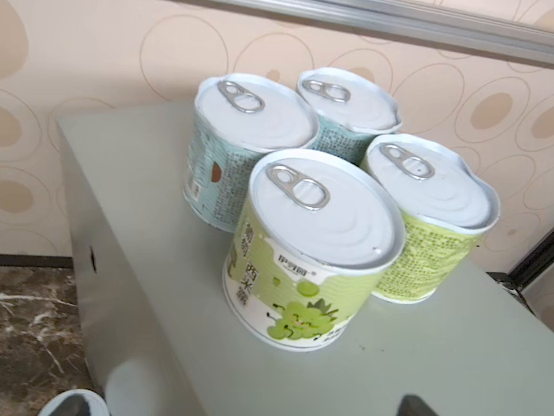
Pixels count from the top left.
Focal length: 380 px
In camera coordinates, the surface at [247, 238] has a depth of 17.4 centimetres.
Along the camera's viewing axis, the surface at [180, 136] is 28.6 centimetres out.
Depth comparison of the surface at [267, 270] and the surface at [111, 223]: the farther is the surface at [111, 223].
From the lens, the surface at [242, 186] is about 20.8 centimetres away.
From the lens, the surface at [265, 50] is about 45.9 centimetres away.
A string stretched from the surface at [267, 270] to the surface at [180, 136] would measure 15.8 centimetres.
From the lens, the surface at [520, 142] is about 65.0 centimetres away.
